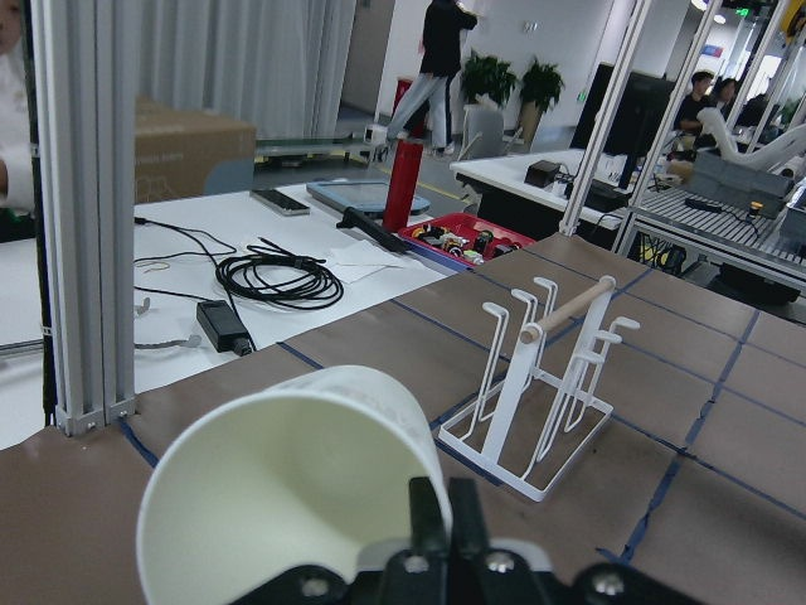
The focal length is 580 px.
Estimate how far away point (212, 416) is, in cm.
16.9
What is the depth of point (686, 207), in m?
2.07
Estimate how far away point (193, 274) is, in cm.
105.9
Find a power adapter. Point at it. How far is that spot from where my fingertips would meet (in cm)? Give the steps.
Where the fingertips would meet: at (451, 514), depth ≈ 16.0 cm
Power adapter: at (224, 330), depth ≈ 85.8 cm
Ahead = object depth - fingertip depth = 85.8 - 16.0 = 69.8 cm
Right of the fingertips ≈ -27.9 cm
Down from the fingertips ≈ -1.9 cm
Straight-line distance = sqrt(ahead^2 + right^2 + down^2) = sqrt(69.8^2 + (-27.9)^2 + (-1.9)^2) = 75.2 cm
